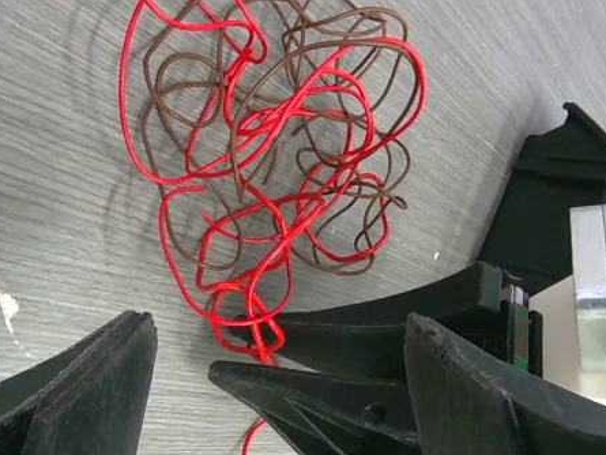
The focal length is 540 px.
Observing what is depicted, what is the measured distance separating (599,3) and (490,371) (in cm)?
50.1

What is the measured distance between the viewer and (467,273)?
0.691 feet

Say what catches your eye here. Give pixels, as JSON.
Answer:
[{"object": "cables", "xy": [275, 138]}]

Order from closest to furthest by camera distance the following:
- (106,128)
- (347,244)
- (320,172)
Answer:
(106,128)
(320,172)
(347,244)

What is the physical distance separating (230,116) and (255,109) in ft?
0.042

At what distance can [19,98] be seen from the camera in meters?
0.175

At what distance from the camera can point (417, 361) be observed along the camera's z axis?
135 millimetres

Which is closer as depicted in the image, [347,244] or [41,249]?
[41,249]

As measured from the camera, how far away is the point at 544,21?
0.419m

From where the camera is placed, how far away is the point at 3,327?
7.17 inches

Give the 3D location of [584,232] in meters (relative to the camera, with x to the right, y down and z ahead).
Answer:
(0.086, 0.002, 0.165)

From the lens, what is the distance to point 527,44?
409 millimetres

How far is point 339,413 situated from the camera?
0.654 ft

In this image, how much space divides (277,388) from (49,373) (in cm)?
13.1

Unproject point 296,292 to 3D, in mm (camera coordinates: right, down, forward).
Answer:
(-4, 35, 284)

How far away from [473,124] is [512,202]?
82 mm

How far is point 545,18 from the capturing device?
421mm

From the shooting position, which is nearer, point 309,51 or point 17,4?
point 17,4
